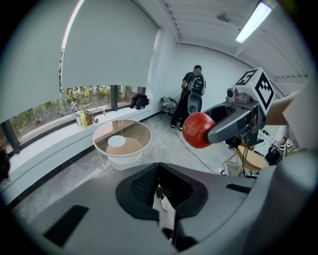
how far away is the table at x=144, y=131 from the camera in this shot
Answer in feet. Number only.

3.0

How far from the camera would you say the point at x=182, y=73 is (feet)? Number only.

7.5

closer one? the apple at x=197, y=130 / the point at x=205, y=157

apple at x=197, y=130

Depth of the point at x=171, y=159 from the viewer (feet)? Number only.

3.9

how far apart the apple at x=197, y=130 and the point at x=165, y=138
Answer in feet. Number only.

5.1

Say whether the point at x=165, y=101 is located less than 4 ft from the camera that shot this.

no

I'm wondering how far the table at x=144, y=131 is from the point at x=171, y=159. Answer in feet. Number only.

2.2

